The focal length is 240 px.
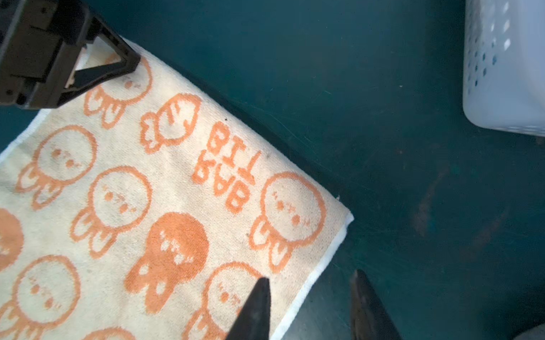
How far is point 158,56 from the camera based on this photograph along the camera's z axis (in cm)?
22.2

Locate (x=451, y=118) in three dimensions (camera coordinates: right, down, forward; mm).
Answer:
(147, -39, 179)

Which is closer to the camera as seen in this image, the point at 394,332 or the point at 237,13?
the point at 394,332

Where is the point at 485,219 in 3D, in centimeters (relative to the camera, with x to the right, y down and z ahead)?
(16.2, 3.6, 16.8)

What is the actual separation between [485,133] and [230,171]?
0.679 ft

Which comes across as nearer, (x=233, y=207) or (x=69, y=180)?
(x=233, y=207)

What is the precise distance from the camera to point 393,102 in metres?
0.187

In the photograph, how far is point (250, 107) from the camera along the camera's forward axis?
0.204m

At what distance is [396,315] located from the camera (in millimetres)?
171

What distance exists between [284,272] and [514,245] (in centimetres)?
17.2

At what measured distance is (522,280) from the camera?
160 mm

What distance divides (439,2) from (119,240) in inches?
12.86

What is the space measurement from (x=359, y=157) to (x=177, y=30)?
193mm

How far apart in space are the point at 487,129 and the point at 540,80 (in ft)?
0.384

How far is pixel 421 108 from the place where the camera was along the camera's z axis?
183 millimetres

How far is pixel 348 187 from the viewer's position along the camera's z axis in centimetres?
18.5

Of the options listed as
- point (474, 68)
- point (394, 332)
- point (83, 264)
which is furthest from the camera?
point (83, 264)

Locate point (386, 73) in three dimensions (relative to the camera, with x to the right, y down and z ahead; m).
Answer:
(0.098, -0.077, 0.190)

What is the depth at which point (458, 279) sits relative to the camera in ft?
0.546

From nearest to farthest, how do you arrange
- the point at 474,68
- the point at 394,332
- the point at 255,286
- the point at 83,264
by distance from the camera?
the point at 394,332 < the point at 255,286 < the point at 474,68 < the point at 83,264

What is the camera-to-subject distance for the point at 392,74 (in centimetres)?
18.9

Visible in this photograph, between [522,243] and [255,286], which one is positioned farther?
[522,243]

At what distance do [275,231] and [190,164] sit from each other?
8.4 centimetres
